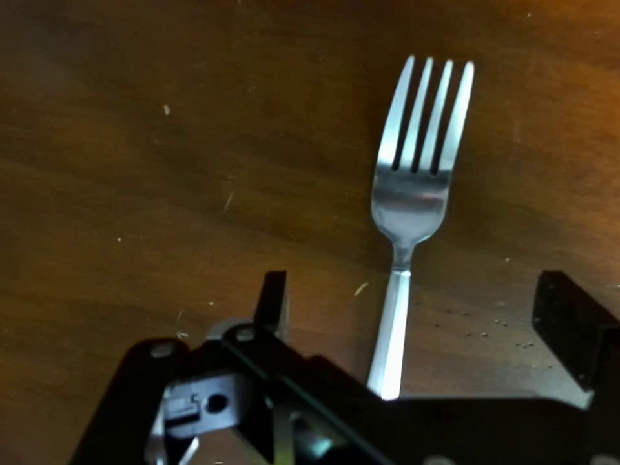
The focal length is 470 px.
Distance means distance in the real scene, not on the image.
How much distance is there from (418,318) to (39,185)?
15.7cm

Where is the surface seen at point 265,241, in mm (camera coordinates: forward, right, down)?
(184, -17, 3)

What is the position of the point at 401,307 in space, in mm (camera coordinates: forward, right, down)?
(182, 35, 29)

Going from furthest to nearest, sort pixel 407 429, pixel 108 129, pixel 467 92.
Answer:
1. pixel 108 129
2. pixel 467 92
3. pixel 407 429

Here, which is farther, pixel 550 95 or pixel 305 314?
pixel 305 314

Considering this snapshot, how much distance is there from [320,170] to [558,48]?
9.0cm

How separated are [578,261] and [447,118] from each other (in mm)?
74

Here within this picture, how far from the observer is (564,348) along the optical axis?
140 mm

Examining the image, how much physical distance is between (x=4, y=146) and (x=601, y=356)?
21.4 centimetres

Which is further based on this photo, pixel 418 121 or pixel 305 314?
pixel 305 314

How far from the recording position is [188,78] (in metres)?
0.172

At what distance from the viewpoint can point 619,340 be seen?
4.54 inches

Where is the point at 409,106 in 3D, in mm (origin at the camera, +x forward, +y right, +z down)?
(166, 35, -44)

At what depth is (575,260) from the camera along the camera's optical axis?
6.90 inches

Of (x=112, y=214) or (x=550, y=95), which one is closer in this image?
(x=550, y=95)

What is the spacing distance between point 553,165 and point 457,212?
3.7cm

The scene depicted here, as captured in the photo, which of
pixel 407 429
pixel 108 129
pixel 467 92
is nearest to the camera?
pixel 407 429

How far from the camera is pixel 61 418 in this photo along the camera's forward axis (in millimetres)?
213

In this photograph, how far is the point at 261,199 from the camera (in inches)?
7.10

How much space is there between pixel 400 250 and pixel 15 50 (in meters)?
0.158

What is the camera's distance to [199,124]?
0.576 ft

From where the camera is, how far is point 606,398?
8.4 centimetres

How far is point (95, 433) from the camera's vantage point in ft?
0.279
